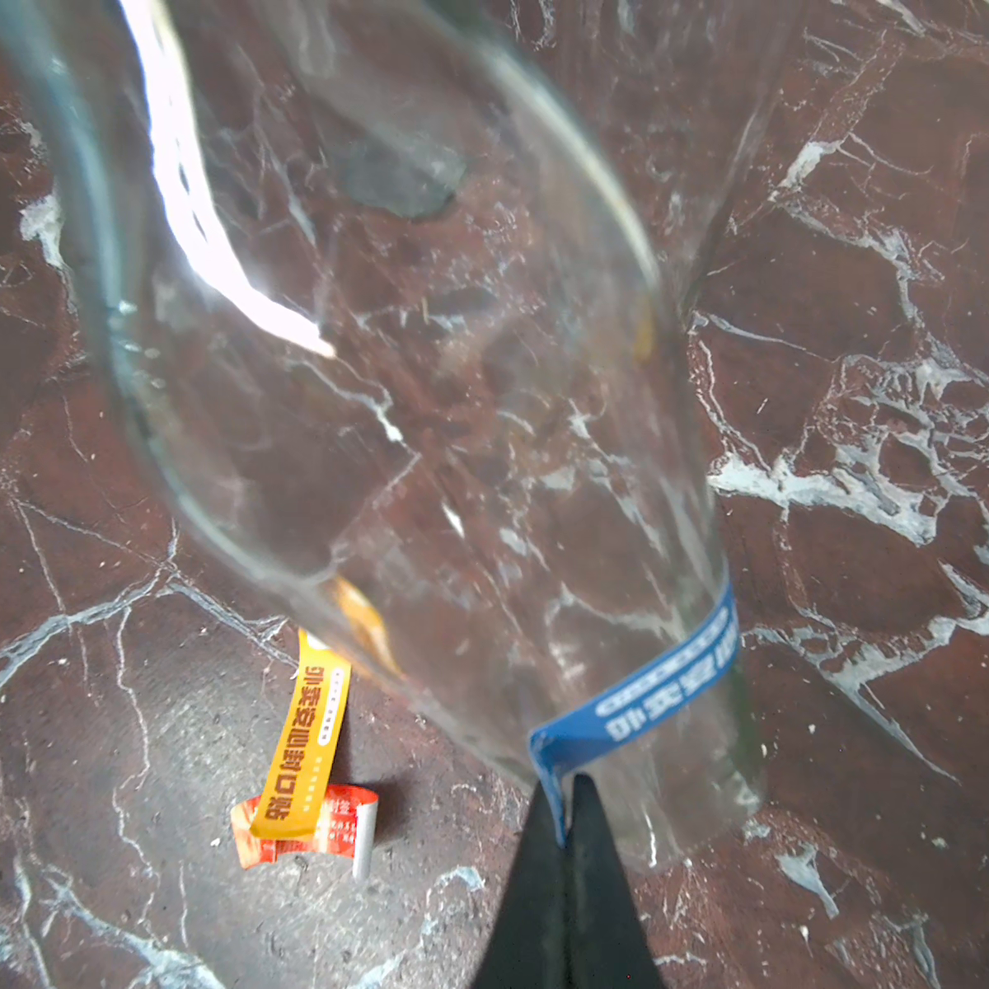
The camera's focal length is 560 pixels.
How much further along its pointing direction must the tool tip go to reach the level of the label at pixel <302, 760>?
8cm
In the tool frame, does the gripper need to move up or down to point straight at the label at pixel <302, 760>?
down
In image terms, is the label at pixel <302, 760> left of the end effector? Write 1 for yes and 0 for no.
1
